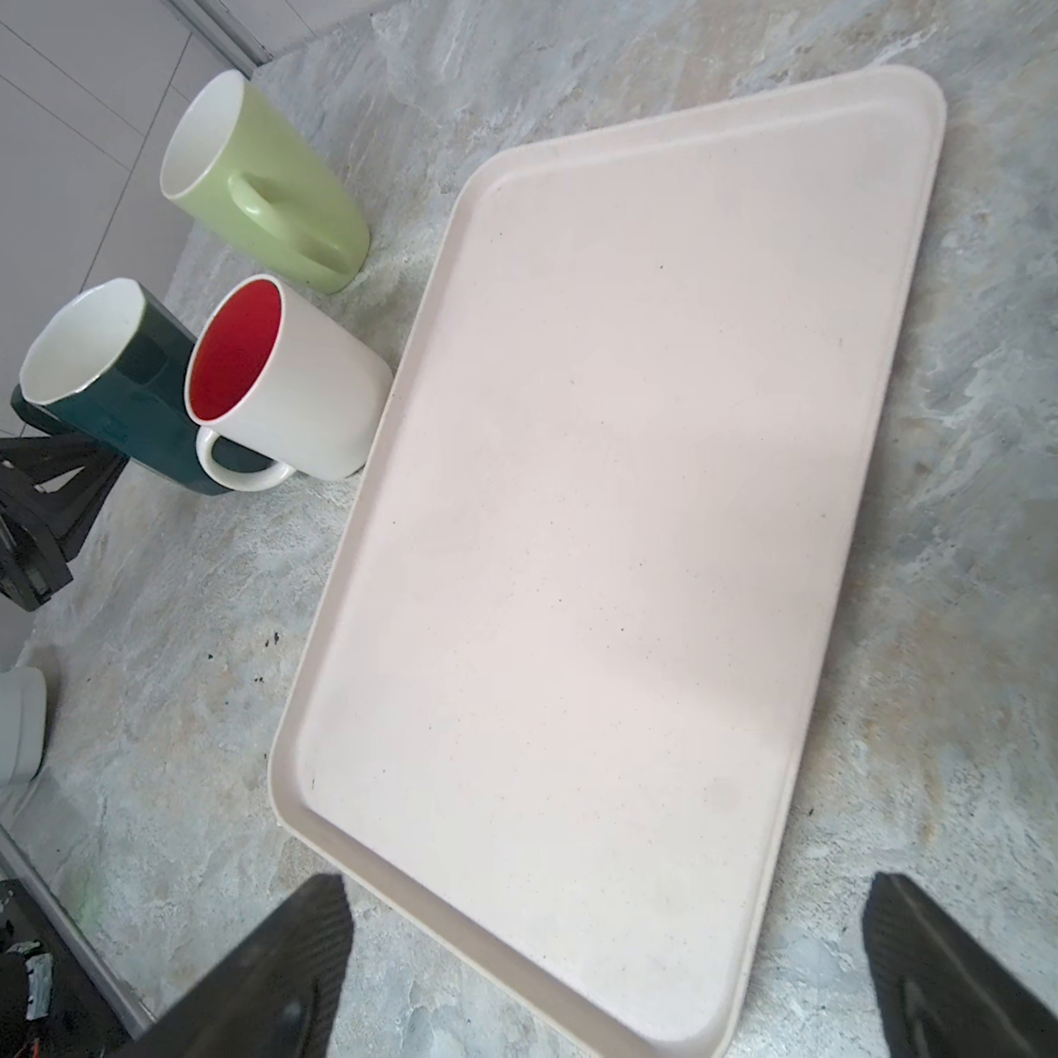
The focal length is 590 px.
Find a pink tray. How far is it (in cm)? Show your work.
Position in the image: (540, 740)
Endpoints: (485, 972), (688, 111)
Span in pixels = sqrt((688 - 485)**2 + (972 - 111)**2) = 885 px
True span ~ 39.8 cm
Depth = focal length * true span / span in pixels = 590 * 39.8 / 885 = 26.5 cm
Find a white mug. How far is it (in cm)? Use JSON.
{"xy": [288, 387], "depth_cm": 32.4}
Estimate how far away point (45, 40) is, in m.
0.551
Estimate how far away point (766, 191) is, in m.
0.285
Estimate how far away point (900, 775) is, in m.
0.202
